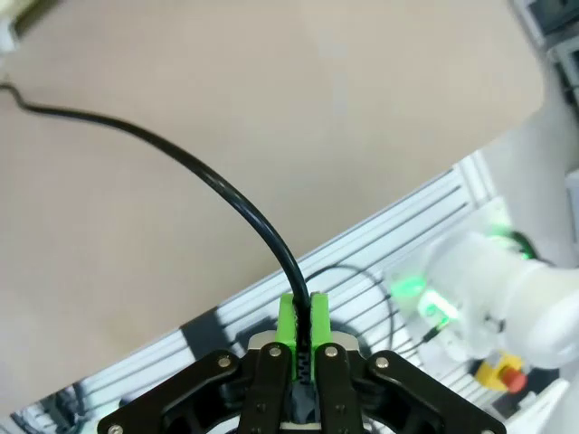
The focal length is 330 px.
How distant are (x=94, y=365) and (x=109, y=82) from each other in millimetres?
311

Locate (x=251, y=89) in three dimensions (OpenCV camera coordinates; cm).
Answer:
(-3.6, -12.5, 28.6)

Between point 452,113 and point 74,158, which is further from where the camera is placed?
point 452,113

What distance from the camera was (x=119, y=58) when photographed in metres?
0.269

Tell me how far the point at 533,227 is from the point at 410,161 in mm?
379

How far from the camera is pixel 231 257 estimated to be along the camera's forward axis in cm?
30.5

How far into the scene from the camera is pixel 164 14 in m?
0.266

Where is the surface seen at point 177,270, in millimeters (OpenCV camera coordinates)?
(-109, 45, 303)

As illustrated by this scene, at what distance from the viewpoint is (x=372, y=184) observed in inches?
12.10

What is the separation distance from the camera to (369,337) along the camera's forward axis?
0.484m

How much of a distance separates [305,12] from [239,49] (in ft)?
0.252

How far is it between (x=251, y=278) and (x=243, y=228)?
0.162 ft

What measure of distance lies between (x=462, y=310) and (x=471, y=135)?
0.225m

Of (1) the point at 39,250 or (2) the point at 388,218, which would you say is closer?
(1) the point at 39,250

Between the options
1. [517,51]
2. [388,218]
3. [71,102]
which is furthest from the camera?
[388,218]

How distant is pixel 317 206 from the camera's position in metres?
0.306

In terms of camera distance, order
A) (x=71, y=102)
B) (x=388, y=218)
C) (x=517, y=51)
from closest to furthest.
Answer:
(x=71, y=102), (x=517, y=51), (x=388, y=218)

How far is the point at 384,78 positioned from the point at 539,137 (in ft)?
1.348

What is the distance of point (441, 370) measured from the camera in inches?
19.71

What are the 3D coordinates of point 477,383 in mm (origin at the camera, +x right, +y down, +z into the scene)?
(365, 312, 515)

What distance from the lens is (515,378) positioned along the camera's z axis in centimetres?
42.0

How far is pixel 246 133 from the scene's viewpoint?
0.956 ft
